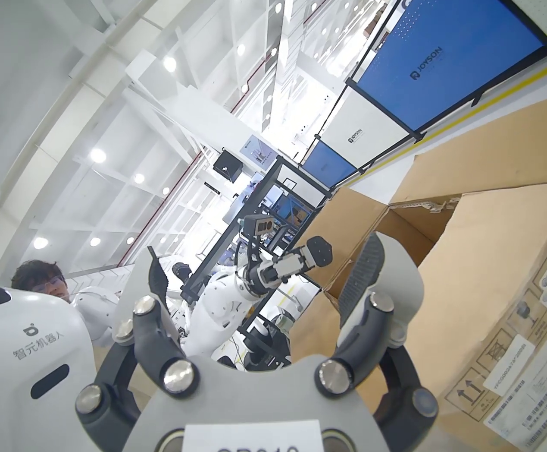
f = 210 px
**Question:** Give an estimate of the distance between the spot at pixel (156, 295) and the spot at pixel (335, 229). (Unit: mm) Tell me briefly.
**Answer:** 448 millimetres or so.

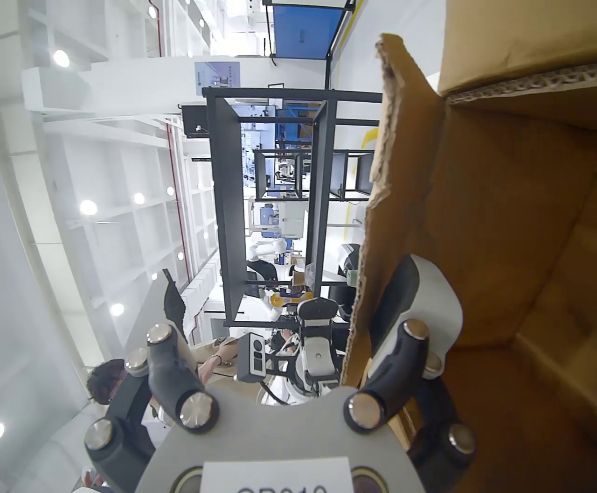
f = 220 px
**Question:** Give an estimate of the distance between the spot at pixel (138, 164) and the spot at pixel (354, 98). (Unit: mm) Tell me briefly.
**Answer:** 5064 millimetres or so.

